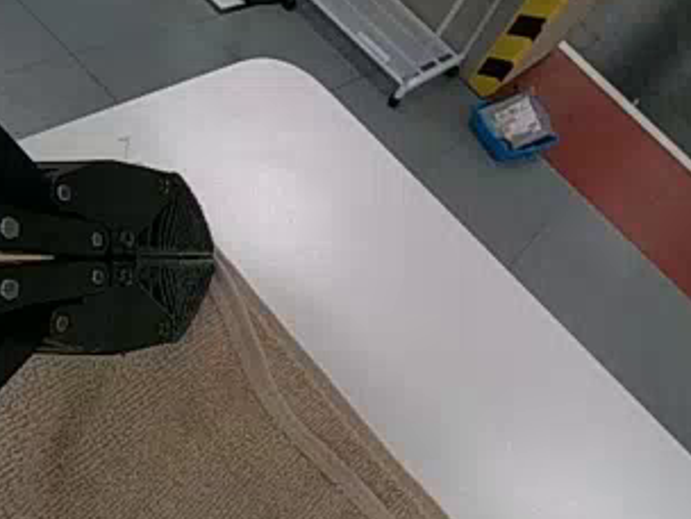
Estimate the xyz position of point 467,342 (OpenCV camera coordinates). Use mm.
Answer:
(70, 48, 281)

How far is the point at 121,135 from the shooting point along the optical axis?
0.268m

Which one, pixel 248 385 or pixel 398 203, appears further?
pixel 398 203

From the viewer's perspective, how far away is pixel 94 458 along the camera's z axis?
0.191m

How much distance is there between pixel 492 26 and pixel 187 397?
1833mm

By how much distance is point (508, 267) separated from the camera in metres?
1.492

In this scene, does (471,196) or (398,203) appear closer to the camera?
(398,203)

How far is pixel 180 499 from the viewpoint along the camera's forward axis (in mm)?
191

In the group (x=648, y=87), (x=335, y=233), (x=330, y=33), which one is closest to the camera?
(x=335, y=233)

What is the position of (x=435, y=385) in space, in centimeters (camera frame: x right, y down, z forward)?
(4.8, 6.8, 26.1)

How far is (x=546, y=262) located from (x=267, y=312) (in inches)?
58.69

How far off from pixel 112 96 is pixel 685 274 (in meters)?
2.046

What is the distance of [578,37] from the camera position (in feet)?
8.399

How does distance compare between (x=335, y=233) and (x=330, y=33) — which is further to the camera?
(x=330, y=33)

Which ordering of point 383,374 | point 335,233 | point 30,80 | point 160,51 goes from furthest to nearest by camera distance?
1. point 160,51
2. point 30,80
3. point 335,233
4. point 383,374

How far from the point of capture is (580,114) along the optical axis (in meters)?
2.132

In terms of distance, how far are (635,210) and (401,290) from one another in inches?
78.92

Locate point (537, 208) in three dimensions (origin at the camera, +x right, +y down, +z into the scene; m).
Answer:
(0.675, -0.179, 1.686)

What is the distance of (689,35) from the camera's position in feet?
10.941

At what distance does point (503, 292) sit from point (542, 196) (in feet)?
5.126

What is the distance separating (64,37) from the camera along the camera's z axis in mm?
1335

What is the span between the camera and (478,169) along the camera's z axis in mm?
1670

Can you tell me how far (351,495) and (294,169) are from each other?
181mm
